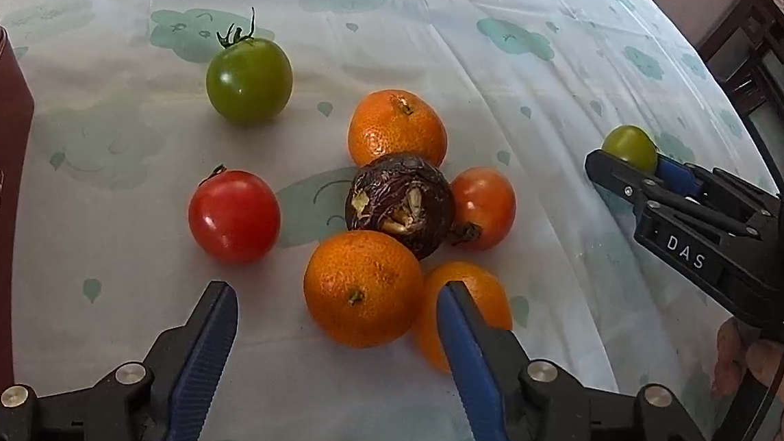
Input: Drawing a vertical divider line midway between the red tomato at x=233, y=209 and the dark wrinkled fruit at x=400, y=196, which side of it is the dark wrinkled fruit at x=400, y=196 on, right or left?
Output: Right.
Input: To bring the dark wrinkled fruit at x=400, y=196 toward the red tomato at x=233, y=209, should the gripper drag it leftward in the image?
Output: Yes.
